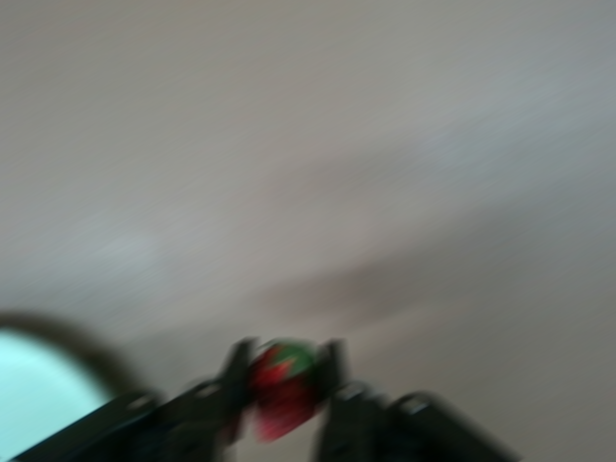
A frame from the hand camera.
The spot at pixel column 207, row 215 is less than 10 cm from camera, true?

No.

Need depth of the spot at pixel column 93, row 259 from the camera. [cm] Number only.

24.7

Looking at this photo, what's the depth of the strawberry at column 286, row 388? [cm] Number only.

13.3

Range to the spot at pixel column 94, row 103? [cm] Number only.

24.1

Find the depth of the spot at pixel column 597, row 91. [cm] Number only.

25.2

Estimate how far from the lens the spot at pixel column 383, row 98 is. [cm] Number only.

24.7

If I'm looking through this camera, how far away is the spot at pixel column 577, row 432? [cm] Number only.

26.8

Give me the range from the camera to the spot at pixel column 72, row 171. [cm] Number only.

24.3

